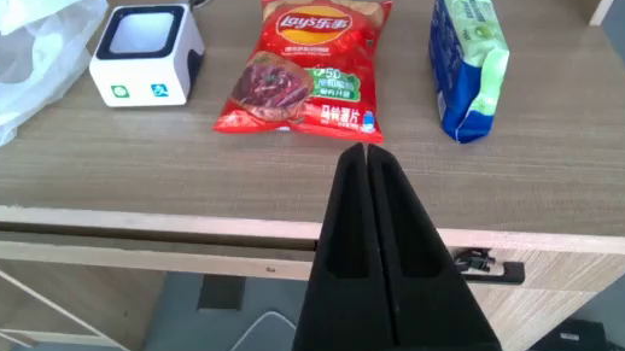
The picture puts pixel column 141, row 199 at a depth of 39.6 centimeters.
The picture puts pixel column 564, row 80 at a depth of 45.9 centimeters.
The picture puts pixel column 221, row 30 at a depth of 57.1 centimeters.
The picture puts pixel column 94, row 180 at a depth of 41.6 centimeters.
The picture puts pixel column 76, row 279 at a depth of 80.0 centimeters.
The picture puts pixel column 132, row 97 at a depth of 46.3 centimeters.
